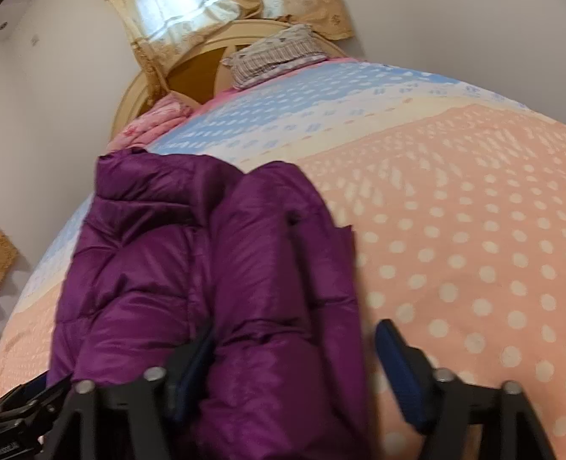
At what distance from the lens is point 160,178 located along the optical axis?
152mm

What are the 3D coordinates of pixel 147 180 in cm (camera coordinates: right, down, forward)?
(-8.7, -3.3, 15.2)

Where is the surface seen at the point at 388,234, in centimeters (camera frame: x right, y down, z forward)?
(6.5, 0.2, 15.2)

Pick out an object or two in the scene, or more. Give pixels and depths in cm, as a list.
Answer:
- bedspread (494, 242): 11.0 cm

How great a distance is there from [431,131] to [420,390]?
262 millimetres

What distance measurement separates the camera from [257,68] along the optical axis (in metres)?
1.269

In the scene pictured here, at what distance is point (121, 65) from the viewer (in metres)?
1.335

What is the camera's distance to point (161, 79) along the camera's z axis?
4.659 feet

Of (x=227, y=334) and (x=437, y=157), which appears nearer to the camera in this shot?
(x=227, y=334)

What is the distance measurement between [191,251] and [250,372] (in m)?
0.084

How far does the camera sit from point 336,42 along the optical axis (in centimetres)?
139.6

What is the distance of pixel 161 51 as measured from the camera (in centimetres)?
129.8

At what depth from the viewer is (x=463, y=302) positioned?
0.098 m

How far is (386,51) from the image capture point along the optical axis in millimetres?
1412

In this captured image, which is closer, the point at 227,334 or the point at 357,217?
the point at 227,334

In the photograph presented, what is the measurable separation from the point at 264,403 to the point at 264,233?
0.248 ft

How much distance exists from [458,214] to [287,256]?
0.113 metres
